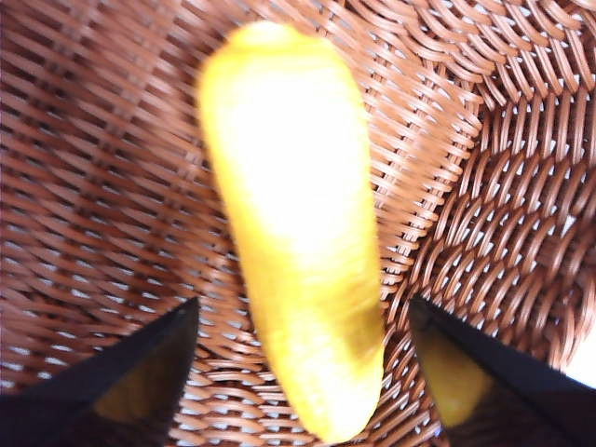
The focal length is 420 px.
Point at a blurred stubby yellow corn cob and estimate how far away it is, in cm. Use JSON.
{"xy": [299, 232], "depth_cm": 13.2}
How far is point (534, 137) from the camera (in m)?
0.173
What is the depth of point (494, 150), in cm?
18.3
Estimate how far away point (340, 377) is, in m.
0.151
